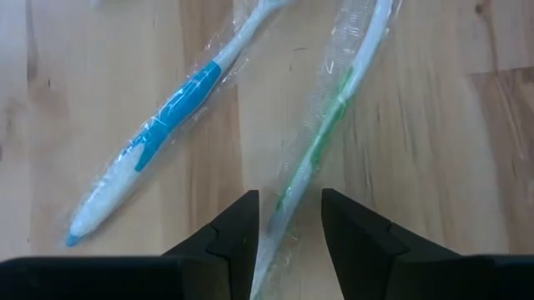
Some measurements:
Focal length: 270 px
Question: Is the wrapped green toothbrush seen at (321,142) more than 50 mm distant from the gripper fingertips along a straight line? Yes or no?
Answer: No

Question: What horizontal direction, left or right, takes the wrapped blue toothbrush seen at (171,112) to the wrapped green toothbrush seen at (321,142) in this picture?
Answer: right

